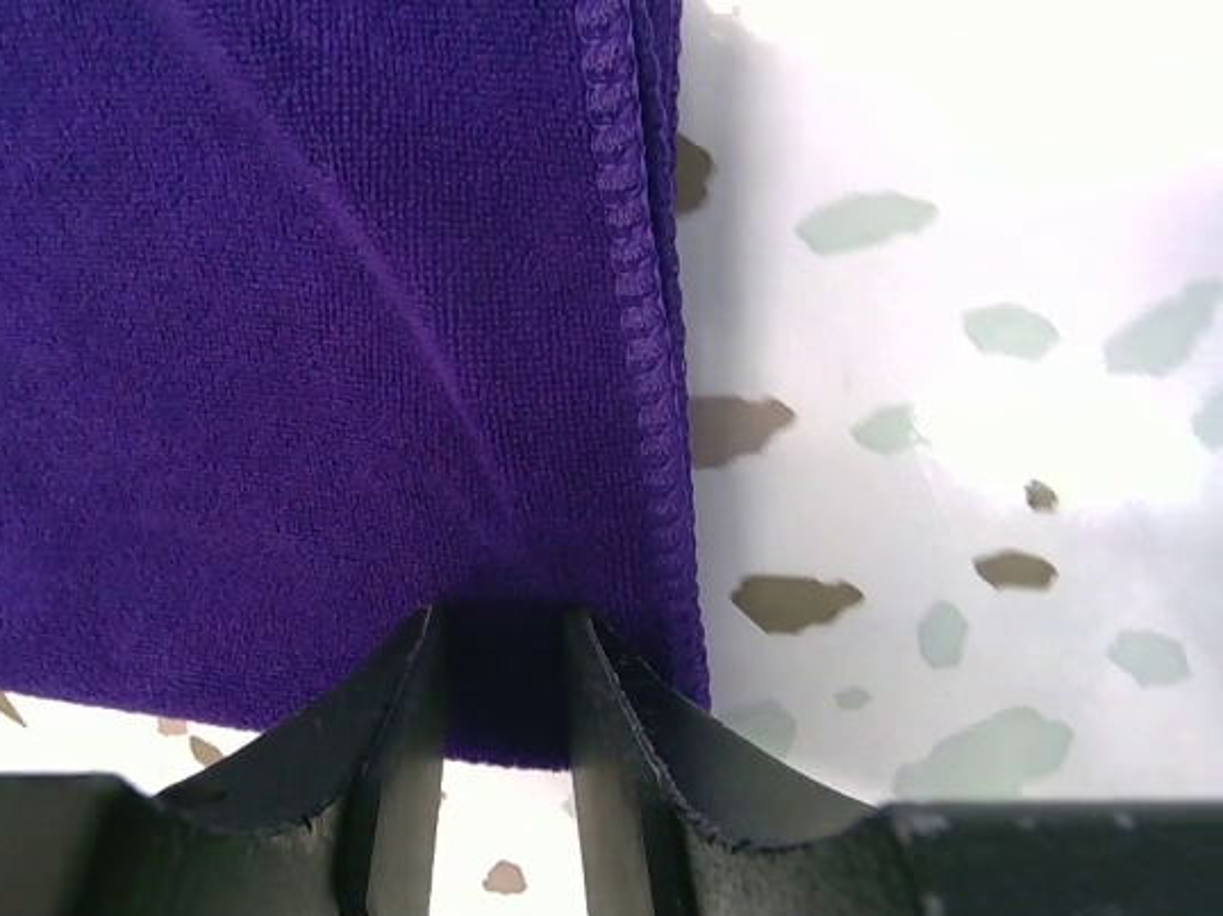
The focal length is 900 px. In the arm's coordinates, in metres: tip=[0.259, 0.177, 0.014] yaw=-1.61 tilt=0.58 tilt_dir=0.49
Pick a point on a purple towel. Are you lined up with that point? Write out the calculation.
Purple towel: at (226, 303)
Where the gripper would land: (509, 624)
Gap right in the image: about -0.048 m
Gap up in the image: about 0.051 m
Image right, in the arm's axes = (cos(yaw), sin(yaw)) = (cos(-1.61), sin(-1.61)) = (-0.039, -0.999)
Image up, in the arm's axes = (-sin(yaw), cos(yaw)) = (0.999, -0.039)
Move = gap right * image right + gap up * image up = -0.048 * (-0.039, -0.999) + 0.051 * (0.999, -0.039) = (0.053, 0.046) m
Goal = tip + move = (0.259, 0.177) + (0.053, 0.046) = (0.312, 0.223) m
Distance to move = sqrt(0.053^2 + 0.046^2) = 0.070 m
Lined up (within 0.02 m)? 0.070 >= 0.02, so no
